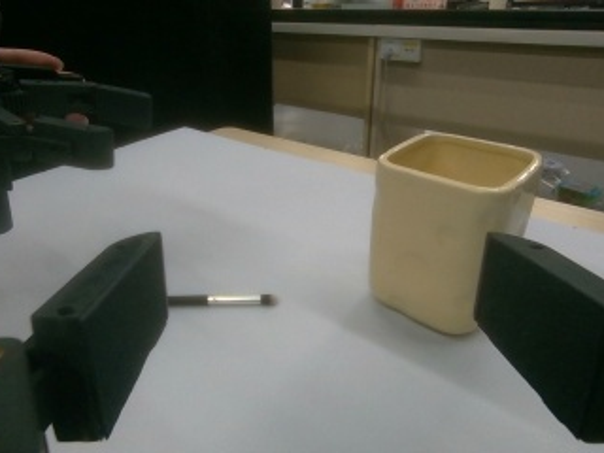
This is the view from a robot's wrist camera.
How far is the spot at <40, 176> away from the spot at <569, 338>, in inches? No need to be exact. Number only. 24
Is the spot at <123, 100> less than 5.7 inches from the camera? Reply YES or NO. NO
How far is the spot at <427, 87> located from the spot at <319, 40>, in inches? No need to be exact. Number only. 20
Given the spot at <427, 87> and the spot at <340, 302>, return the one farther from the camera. spot at <427, 87>
